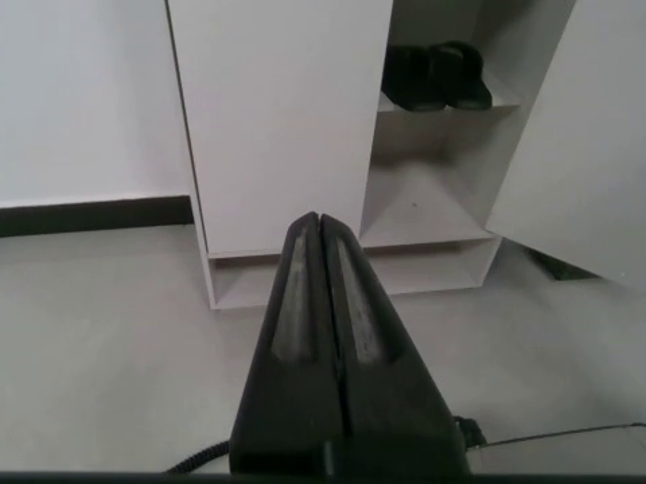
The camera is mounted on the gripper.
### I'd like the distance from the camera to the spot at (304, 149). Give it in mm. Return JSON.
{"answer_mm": 689}

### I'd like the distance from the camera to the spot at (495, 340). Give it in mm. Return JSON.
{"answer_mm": 872}

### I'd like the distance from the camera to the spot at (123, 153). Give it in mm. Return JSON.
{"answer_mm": 851}

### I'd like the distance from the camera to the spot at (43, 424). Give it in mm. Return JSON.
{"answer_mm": 652}

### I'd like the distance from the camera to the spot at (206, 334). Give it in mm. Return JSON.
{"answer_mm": 801}

